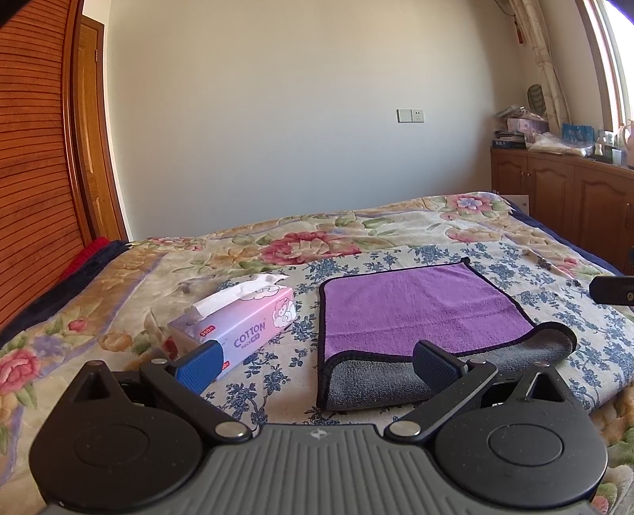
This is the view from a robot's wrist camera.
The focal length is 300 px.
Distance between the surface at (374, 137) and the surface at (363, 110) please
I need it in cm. 17.9 cm
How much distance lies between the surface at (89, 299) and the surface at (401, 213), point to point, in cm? 93.9 cm
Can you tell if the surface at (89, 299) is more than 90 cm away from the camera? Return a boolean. false
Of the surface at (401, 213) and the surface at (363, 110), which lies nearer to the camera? the surface at (401, 213)
